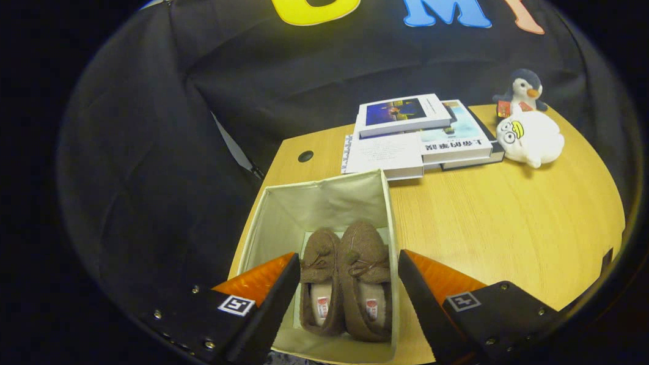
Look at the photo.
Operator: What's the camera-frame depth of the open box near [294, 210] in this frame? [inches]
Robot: 13.9 in
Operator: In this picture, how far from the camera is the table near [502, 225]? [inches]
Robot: 9.9 in
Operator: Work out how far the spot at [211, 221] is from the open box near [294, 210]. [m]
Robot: 0.595 m
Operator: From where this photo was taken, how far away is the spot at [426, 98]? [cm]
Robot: 46.5 cm
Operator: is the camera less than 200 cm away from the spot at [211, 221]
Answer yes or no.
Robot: yes
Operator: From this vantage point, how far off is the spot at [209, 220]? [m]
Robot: 0.739 m
